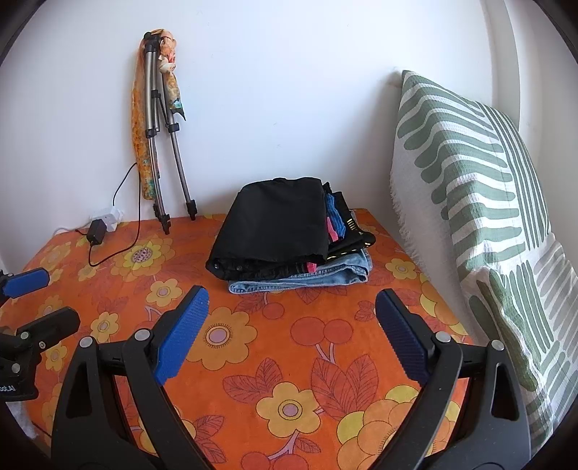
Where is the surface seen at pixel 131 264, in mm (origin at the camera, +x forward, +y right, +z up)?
(384, -341, -80)

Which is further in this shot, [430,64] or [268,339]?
[430,64]

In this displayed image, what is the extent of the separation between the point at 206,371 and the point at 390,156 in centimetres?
64.0

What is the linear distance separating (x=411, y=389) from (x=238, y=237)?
0.319 meters

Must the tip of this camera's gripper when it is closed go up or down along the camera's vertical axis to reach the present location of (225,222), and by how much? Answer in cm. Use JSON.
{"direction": "up", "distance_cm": 4.5}

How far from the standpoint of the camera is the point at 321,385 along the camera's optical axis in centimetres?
20.7

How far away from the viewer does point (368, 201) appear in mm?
627

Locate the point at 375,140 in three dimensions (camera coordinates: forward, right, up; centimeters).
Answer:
(53.6, 23.0, 23.6)

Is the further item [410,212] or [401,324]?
[410,212]

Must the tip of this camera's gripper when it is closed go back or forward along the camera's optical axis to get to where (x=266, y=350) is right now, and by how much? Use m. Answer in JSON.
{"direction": "forward", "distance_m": 0.122}

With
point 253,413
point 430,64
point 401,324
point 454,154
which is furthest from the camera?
point 430,64

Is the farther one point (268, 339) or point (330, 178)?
point (330, 178)

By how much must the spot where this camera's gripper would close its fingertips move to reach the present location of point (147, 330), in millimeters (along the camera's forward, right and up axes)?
(-61, -58, -5)

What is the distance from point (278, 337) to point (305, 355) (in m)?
0.045

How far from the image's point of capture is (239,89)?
44.0cm

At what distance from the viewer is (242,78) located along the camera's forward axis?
1.398ft

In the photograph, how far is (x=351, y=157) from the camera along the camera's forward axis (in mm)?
556

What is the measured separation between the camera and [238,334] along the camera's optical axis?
0.885 feet

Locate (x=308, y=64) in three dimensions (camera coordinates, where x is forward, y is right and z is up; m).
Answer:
(0.425, 0.044, 0.389)

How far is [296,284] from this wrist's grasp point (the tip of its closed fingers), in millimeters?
222

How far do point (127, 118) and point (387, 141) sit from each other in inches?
27.93

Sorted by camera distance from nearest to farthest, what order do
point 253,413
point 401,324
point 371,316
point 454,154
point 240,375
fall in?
point 401,324, point 253,413, point 240,375, point 371,316, point 454,154

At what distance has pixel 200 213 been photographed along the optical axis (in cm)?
57.9

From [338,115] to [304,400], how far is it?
573mm

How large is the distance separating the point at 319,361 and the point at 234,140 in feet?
1.614

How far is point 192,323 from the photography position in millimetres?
91

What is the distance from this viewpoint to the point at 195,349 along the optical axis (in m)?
0.242
